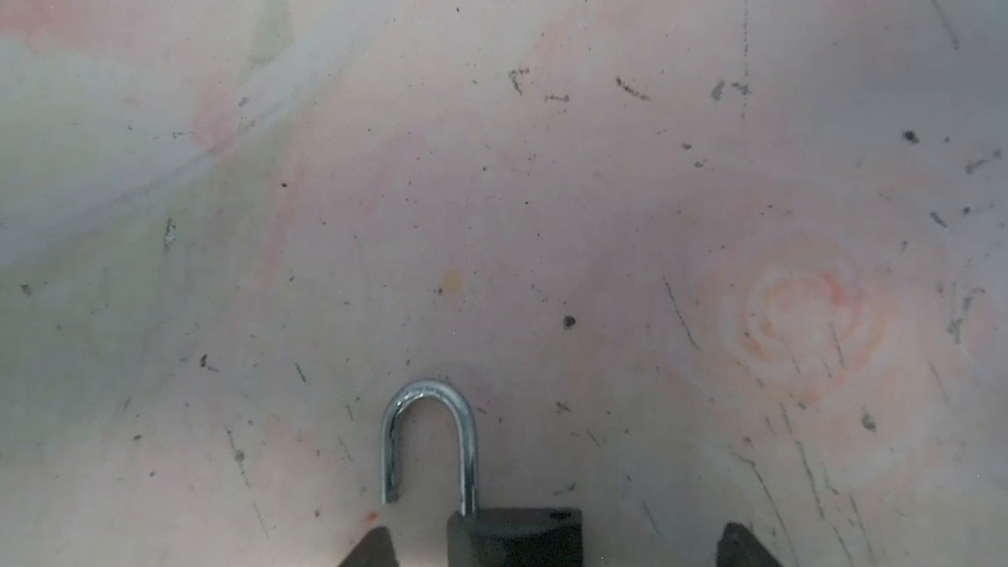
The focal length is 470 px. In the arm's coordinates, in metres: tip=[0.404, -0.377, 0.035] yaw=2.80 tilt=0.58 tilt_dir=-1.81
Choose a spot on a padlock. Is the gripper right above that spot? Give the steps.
Padlock: at (516, 550)
Spot straight below the gripper: (552, 518)
Offset right in the picture ≈ -0.008 m
Offset up in the picture ≈ -0.006 m
Picture right, in the arm's axes = (cos(yaw), sin(yaw)) = (cos(2.80), sin(2.80)) = (-0.942, 0.335)
Picture up, in the arm's axes = (-sin(yaw), cos(yaw)) = (-0.335, -0.942)
Move = offset right × picture right + offset up × picture up = -0.008 × (-0.942, 0.335) + (-0.006) × (-0.335, -0.942) = (0.010, 0.003) m
New position = tip + move = (0.404, -0.377) + (0.010, 0.003) = (0.414, -0.374) m
Length of the move = √(0.010² + 0.003²) = 0.010 m
Lined up (within 0.02 m)? 0.010 < 0.02, so yes
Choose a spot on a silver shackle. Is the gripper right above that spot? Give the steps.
Silver shackle: at (418, 390)
Spot straight below the gripper: (552, 518)
Offset right in the picture ≈ -0.036 m
Offset up in the picture ≈ 0.026 m
Picture right, in the arm's axes = (cos(yaw), sin(yaw)) = (cos(2.80), sin(2.80)) = (-0.942, 0.335)
Picture up, in the arm's axes = (-sin(yaw), cos(yaw)) = (-0.335, -0.942)
Move = offset right × picture right + offset up × picture up = -0.036 × (-0.942, 0.335) + 0.026 × (-0.335, -0.942) = (0.025, -0.037) m
New position = tip + move = (0.404, -0.377) + (0.025, -0.037) = (0.429, -0.414) m
Length of the move = √(0.025² + (-0.037)²) = 0.045 m
Lined up (within 0.02 m)? 0.045 ≥ 0.02, so no
